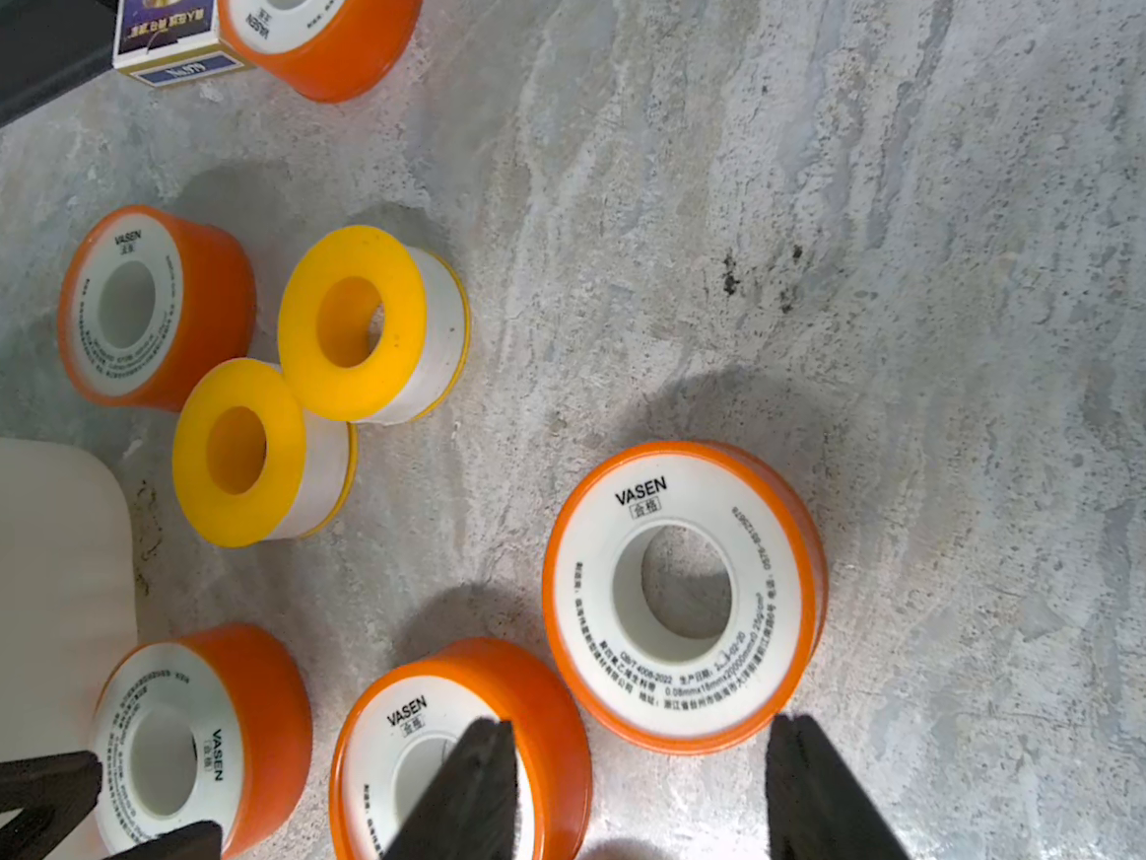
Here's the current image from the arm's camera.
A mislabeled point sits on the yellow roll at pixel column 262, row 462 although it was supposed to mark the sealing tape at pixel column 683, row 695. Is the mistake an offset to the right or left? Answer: left
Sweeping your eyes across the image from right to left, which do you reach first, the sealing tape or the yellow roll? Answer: the sealing tape
